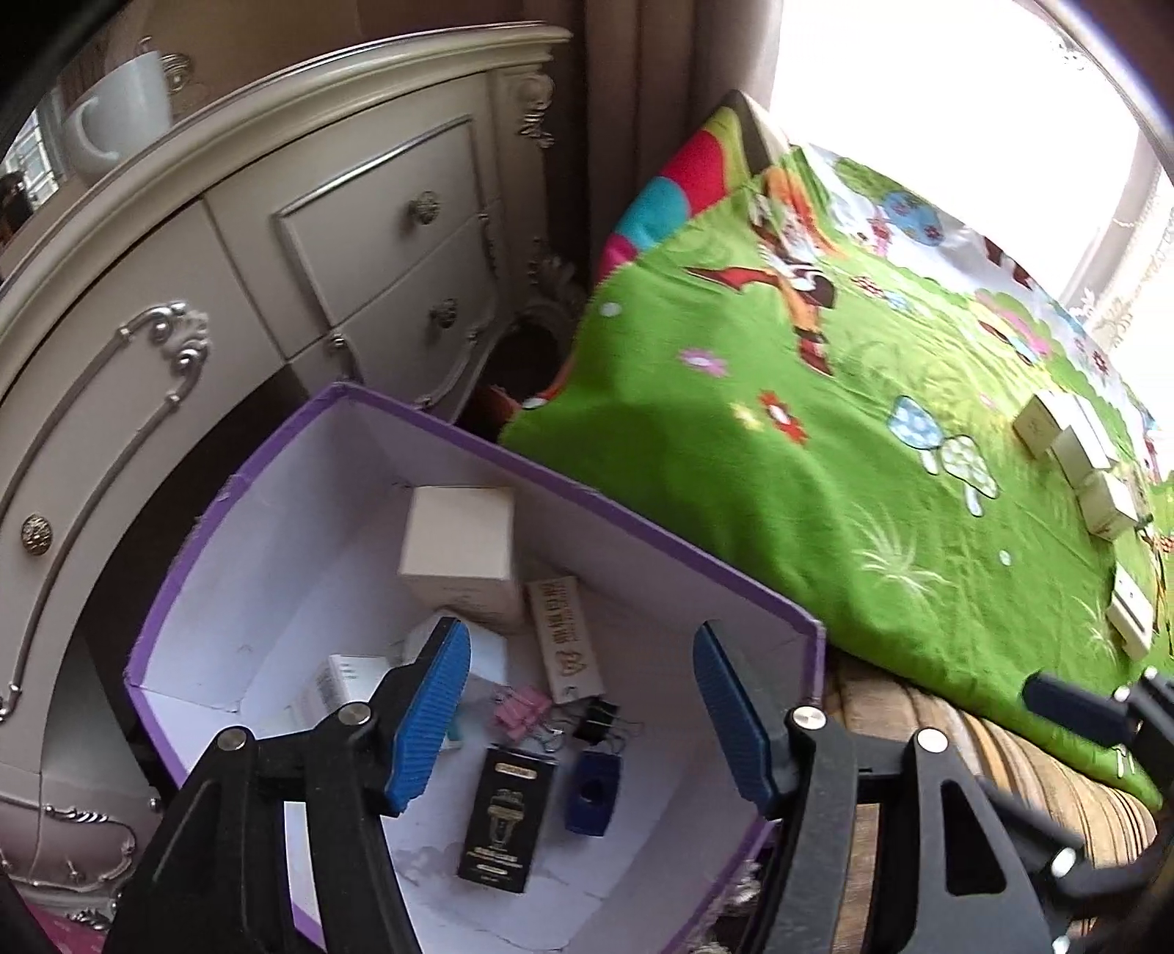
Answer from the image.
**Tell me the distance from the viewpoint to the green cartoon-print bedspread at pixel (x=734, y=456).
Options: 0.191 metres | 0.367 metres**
0.191 metres

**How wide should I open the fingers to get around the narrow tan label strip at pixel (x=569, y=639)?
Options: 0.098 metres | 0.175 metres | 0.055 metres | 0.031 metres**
0.031 metres

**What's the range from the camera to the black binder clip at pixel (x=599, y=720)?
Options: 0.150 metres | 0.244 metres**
0.244 metres

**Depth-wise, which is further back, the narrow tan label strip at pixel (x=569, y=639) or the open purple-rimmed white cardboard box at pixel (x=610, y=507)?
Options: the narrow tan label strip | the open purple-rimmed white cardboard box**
the narrow tan label strip

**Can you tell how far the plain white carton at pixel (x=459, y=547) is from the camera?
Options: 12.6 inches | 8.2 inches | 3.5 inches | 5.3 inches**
8.2 inches

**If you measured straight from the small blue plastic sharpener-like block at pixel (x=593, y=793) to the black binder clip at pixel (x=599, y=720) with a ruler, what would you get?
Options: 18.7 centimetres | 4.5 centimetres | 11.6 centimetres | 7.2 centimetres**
4.5 centimetres

